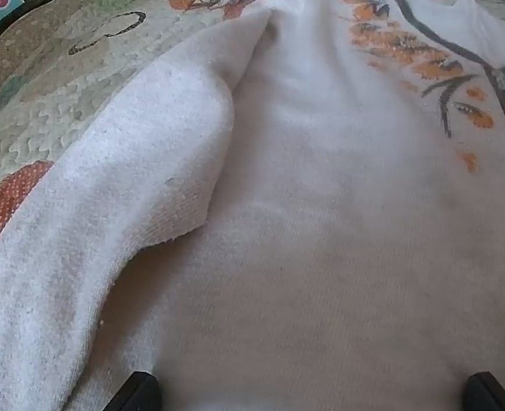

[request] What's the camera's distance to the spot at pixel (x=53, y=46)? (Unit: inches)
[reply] 17.5 inches
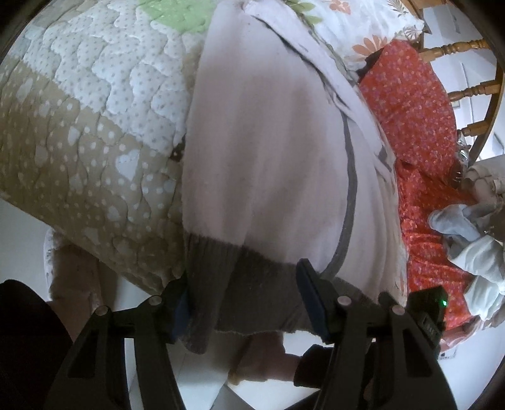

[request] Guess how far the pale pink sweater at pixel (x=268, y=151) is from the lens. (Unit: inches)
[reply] 5.0 inches
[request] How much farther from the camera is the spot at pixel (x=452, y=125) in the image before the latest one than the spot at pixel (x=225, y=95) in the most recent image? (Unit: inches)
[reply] 2.7 inches
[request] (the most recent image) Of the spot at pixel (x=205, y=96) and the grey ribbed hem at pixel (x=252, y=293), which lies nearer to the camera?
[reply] The spot at pixel (x=205, y=96)
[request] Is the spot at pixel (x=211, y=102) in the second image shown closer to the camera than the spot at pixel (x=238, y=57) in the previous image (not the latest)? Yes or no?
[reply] Yes
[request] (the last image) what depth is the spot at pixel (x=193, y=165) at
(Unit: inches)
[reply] 3.6 inches
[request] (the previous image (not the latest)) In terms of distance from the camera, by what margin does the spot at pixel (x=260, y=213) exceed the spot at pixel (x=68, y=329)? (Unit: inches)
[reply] 1.3 inches
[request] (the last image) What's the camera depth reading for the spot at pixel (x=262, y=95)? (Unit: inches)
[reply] 4.9 inches
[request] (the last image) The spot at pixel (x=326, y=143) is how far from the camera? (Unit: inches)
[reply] 6.9 inches
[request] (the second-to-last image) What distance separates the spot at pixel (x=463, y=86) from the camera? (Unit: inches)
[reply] 7.6 inches
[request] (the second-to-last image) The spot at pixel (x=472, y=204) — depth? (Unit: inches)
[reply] 5.2 inches
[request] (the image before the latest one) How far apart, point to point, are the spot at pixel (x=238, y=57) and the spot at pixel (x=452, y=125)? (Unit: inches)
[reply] 5.4 inches
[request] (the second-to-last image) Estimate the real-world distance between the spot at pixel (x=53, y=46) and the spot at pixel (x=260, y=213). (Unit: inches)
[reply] 19.5 inches
